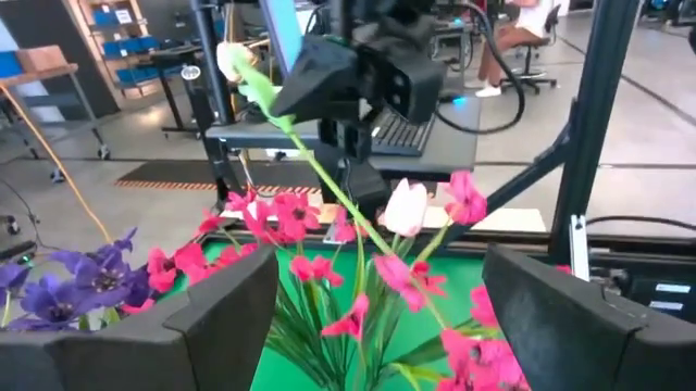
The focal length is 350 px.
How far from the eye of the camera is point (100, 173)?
356.8cm

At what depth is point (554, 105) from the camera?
3693mm

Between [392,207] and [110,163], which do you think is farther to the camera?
[110,163]

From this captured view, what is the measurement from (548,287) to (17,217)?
400.1 centimetres

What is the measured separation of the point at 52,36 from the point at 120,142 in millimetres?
1375

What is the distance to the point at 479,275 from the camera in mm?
625

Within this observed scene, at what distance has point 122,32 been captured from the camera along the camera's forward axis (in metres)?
4.925

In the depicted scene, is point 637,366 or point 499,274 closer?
point 637,366

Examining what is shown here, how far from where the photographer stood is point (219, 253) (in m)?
0.764

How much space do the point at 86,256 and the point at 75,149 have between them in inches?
199.69

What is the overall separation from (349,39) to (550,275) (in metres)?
0.250

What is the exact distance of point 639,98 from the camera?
3.581 metres

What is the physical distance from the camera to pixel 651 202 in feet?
7.110

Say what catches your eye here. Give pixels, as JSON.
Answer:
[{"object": "bud", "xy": [235, 54]}]

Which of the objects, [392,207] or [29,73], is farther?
[29,73]

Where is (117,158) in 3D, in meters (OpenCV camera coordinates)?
(-2.571, -0.451, 3.853)

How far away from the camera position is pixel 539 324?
79 millimetres

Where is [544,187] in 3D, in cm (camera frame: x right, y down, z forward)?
(132.3, -7.9, 240.0)
